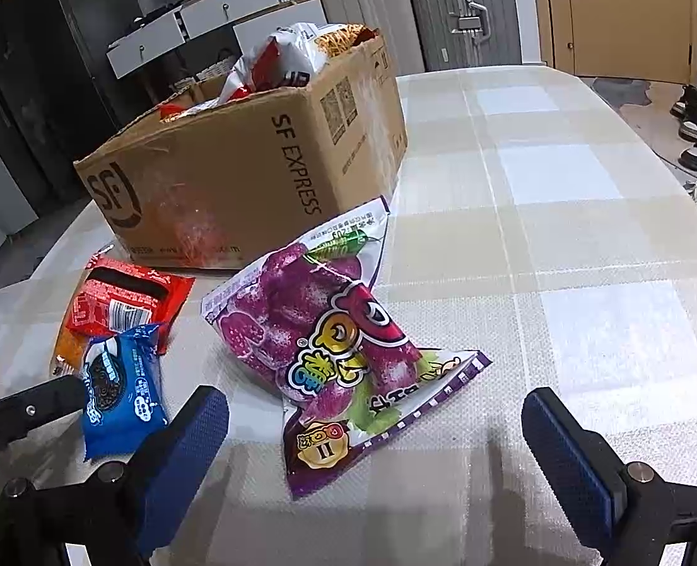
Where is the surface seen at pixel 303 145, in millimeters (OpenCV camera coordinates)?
(-20, -58, 156)

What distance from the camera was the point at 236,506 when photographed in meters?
0.137

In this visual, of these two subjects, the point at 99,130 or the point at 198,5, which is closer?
the point at 198,5

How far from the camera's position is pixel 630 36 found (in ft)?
4.210

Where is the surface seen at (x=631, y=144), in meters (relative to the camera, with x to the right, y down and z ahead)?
(0.226, -0.114, 0.237)

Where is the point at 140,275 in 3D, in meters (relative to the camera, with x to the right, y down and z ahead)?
(-0.140, -0.006, 0.235)

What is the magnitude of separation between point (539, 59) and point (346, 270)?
2063 millimetres

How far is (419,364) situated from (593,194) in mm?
173

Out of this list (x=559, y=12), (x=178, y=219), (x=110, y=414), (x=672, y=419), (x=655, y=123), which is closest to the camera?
(x=672, y=419)

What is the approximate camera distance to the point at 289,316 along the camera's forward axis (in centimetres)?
14.6

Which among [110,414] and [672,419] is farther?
[110,414]

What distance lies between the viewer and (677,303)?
13.8 cm

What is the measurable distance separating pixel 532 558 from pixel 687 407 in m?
0.088

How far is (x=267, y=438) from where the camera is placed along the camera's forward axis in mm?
157

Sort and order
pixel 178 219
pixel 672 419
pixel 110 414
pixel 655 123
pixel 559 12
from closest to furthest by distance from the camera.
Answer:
1. pixel 672 419
2. pixel 110 414
3. pixel 178 219
4. pixel 655 123
5. pixel 559 12

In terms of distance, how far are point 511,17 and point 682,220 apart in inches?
54.17

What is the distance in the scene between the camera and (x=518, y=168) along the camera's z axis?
0.245 metres

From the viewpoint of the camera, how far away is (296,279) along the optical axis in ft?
0.459

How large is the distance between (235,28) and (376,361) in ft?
5.185

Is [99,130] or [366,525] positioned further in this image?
[99,130]

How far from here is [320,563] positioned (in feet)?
0.372

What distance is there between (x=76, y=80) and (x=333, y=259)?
78.02 inches

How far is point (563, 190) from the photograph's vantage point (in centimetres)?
21.7
